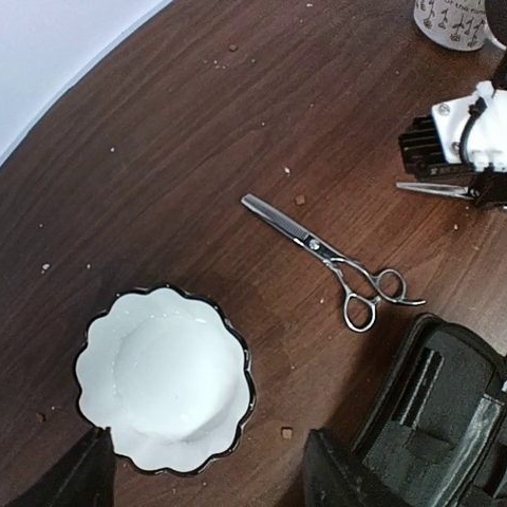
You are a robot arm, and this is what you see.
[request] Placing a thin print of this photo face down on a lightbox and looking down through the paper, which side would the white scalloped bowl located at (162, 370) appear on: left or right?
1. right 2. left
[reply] 1.
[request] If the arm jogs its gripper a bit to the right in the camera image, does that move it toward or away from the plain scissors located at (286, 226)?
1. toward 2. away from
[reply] 1.
